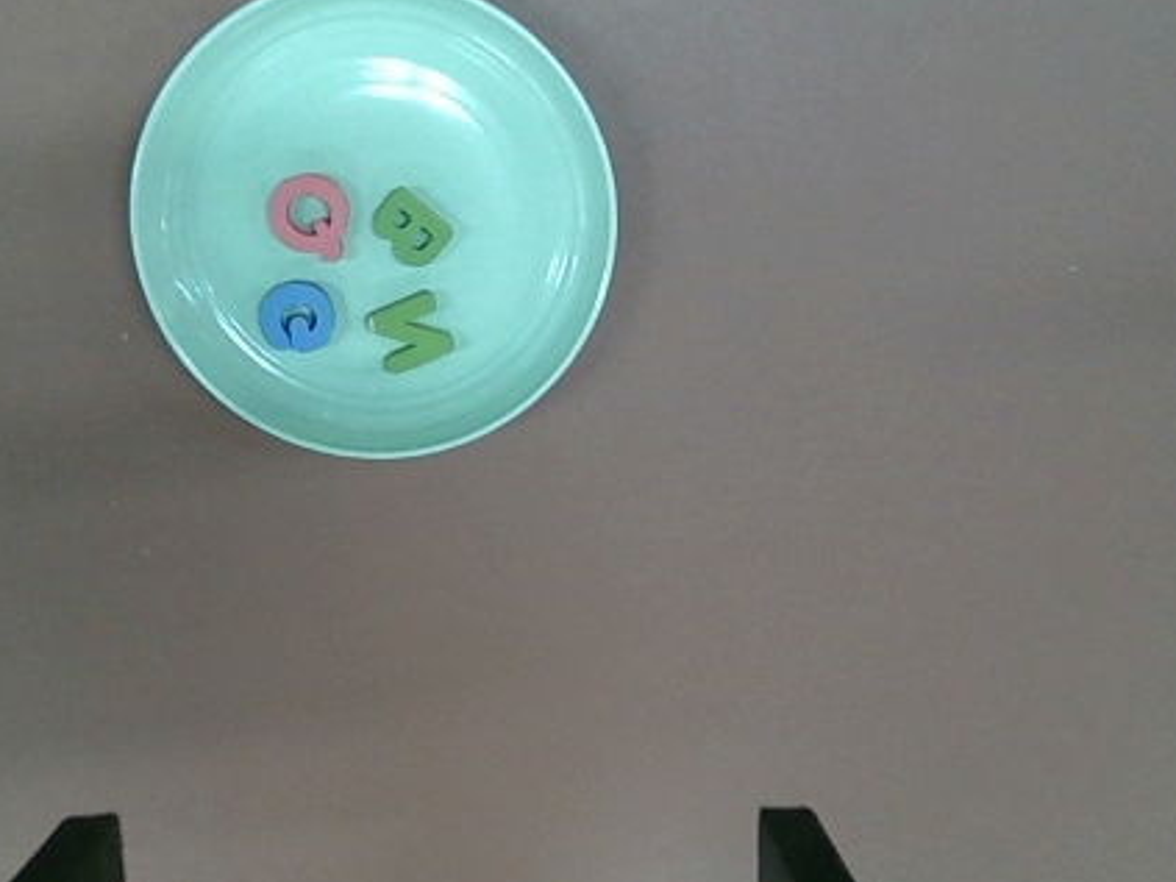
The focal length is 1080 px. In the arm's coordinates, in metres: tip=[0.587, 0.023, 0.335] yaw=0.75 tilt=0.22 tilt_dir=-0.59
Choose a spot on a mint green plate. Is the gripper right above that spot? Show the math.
Mint green plate: pixel (379, 84)
Spot straight below the gripper: (440, 333)
Offset right in the image ≈ -0.023 m
Offset up in the image ≈ 0.105 m
Image right, in the arm's axes = (cos(yaw), sin(yaw)) = (cos(0.75), sin(0.75)) = (0.732, 0.682)
Image up, in the arm's axes = (-sin(yaw), cos(yaw)) = (-0.682, 0.732)
Move = offset right * image right + offset up * image up = -0.023 * (0.732, 0.682) + 0.105 * (-0.682, 0.732) = (-0.088, 0.061) m
New position = tip + move = (0.587, 0.023) + (-0.088, 0.061) = (0.499, 0.084) m
Length of the move = sqrt((-0.088)^2 + 0.061^2) = 0.107 m
Lined up (within 0.02 m)? 0.107 >= 0.02, so no
